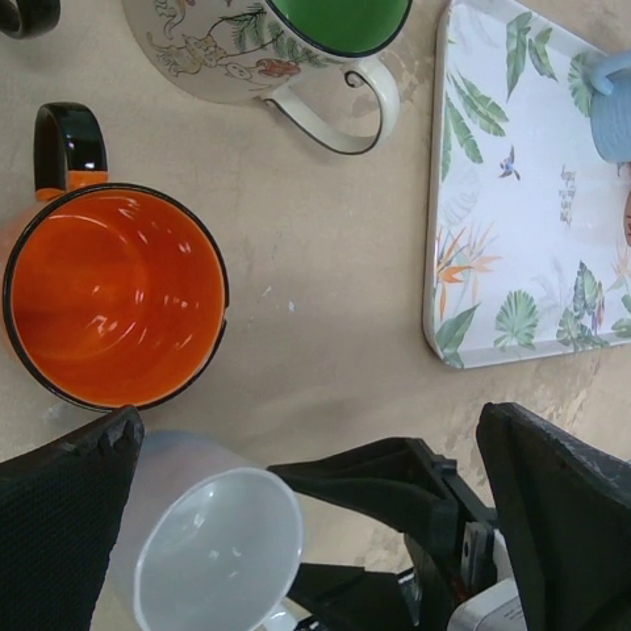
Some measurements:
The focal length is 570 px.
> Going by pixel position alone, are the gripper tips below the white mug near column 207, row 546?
no
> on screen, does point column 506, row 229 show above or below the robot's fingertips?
above
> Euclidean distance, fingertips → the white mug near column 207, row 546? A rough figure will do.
17 centimetres
